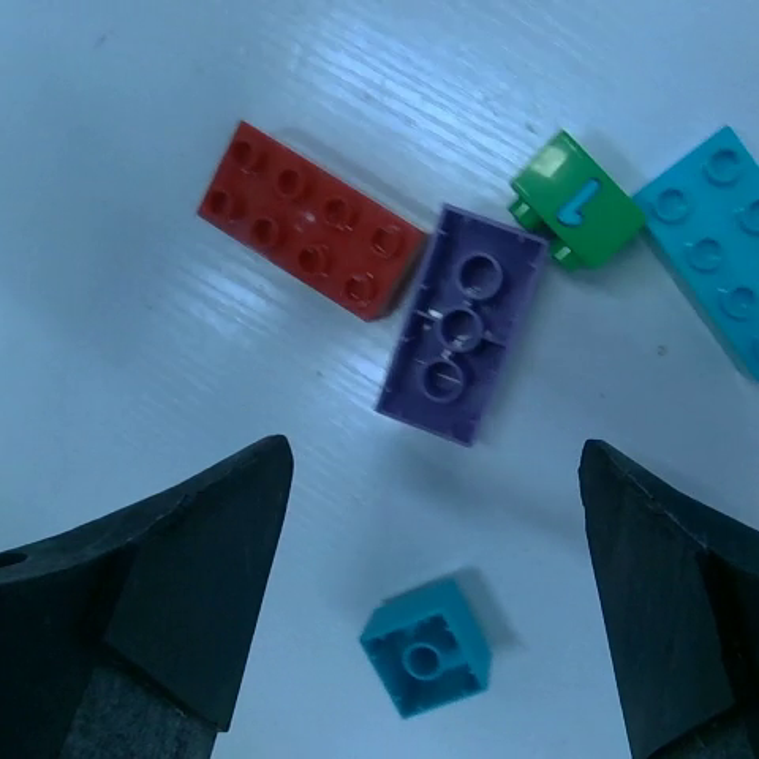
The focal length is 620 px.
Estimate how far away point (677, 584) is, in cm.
8.4
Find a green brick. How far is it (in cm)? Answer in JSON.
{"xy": [574, 201], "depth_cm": 15.5}
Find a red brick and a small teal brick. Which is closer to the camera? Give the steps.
Red brick: pixel (312, 241), depth: about 18.0 cm
Small teal brick: pixel (427, 660), depth: about 20.0 cm
Compare the depths: 18.0 < 20.0
Answer: red brick
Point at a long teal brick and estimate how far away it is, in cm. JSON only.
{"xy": [743, 250], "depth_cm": 16.6}
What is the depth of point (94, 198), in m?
0.205
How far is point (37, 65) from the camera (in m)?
0.200
